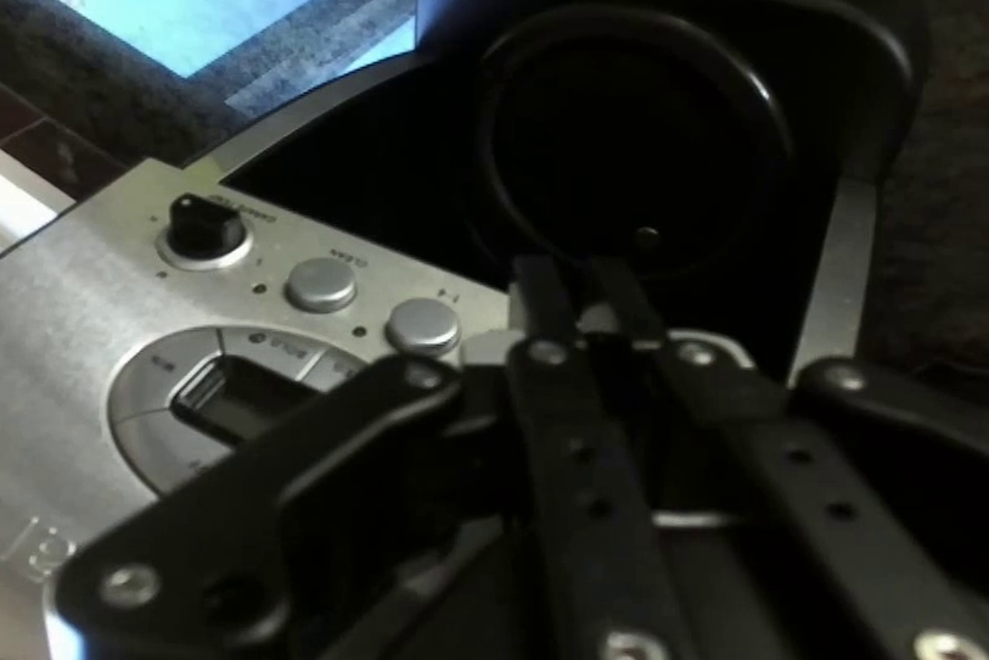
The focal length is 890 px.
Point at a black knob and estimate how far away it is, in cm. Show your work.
Position in the image: (206, 234)
Opposite edges: (170, 220), (241, 244)
Span in pixels = sqrt((241 - 170)^2 + (244 - 220)^2) = 75 px
True span: about 1.7 cm
Depth = focal length * true span / span in pixels = 890 * 1.7 / 75 = 20.2 cm
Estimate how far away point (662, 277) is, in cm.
38.6
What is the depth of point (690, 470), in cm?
11.3
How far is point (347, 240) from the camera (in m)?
0.197
